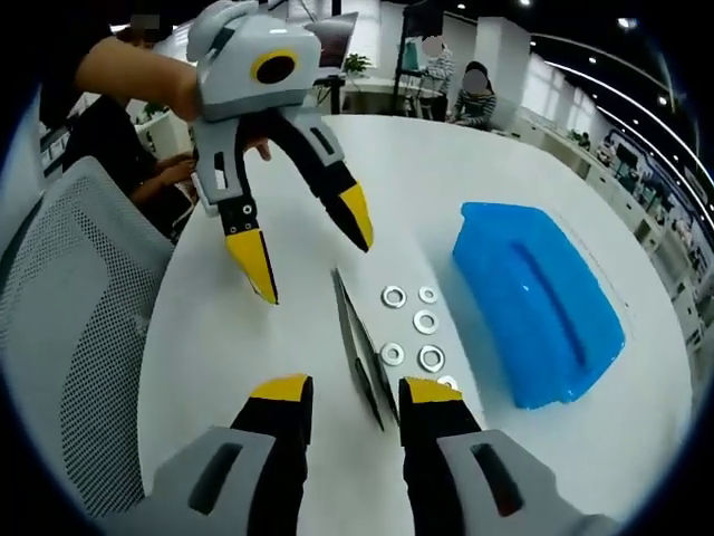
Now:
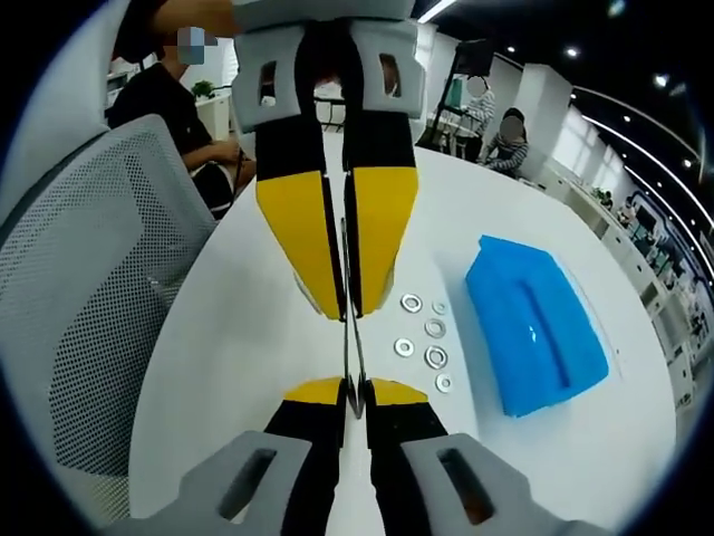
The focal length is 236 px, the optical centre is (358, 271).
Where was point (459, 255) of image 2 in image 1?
[441, 228]
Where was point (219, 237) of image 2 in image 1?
[178, 259]
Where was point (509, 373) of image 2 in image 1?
[517, 360]
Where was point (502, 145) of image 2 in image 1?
[469, 100]
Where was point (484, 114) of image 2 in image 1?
[445, 72]
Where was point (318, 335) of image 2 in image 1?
[294, 357]
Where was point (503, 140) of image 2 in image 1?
[469, 94]
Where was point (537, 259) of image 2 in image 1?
[530, 219]
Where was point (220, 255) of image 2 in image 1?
[182, 284]
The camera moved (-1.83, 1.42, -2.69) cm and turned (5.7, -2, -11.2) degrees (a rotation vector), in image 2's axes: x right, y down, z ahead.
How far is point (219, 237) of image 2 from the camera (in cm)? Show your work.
Match in image 1: (178, 259)
Lens distortion: too large to triangulate
Depth ≈ 21.5 cm
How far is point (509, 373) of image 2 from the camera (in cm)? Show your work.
Match in image 1: (517, 360)
Lens distortion: too large to triangulate
Depth ≈ 14.1 cm
